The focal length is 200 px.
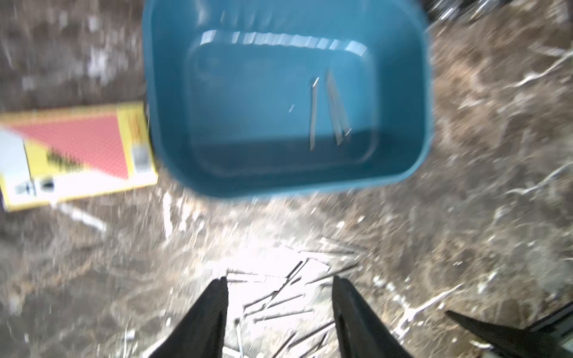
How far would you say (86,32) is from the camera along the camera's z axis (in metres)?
0.181

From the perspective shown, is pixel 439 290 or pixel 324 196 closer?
pixel 324 196

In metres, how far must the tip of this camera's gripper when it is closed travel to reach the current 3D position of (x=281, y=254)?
0.141

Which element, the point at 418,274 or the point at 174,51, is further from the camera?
the point at 418,274

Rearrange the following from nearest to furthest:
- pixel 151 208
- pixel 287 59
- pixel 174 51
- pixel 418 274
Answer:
pixel 174 51 → pixel 151 208 → pixel 287 59 → pixel 418 274

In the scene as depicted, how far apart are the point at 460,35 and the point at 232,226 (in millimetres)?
395

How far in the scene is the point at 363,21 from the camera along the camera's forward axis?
0.206 metres

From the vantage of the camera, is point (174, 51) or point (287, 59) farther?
point (287, 59)

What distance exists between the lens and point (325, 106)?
0.772 ft

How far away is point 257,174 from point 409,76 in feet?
0.607

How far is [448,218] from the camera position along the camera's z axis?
0.290 metres

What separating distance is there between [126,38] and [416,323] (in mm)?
470

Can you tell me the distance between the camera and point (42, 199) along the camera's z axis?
162mm

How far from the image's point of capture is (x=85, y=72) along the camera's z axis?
7.17 inches

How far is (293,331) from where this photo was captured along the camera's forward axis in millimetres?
238

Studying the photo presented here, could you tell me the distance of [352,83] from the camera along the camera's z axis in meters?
0.242

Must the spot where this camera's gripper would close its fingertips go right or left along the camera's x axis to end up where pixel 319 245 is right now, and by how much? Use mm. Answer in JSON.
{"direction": "right", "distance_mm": 46}

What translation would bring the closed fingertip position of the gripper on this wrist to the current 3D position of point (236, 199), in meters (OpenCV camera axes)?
(-0.034, -0.033, 0.059)

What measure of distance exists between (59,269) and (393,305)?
37.4cm

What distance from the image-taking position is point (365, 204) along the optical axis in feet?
0.842

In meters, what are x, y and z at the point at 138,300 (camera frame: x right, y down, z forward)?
(-0.141, 0.117, 0.198)

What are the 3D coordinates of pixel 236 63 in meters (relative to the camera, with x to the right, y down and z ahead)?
(-0.047, -0.108, 0.210)

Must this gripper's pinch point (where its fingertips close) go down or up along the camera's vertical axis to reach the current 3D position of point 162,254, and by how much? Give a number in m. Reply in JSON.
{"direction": "down", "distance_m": 0.025}

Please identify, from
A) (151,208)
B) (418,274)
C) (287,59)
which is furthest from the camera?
(418,274)

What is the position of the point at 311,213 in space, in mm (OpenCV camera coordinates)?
(36, 43, 239)

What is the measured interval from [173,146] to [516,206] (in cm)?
49.6

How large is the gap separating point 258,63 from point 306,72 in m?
0.055
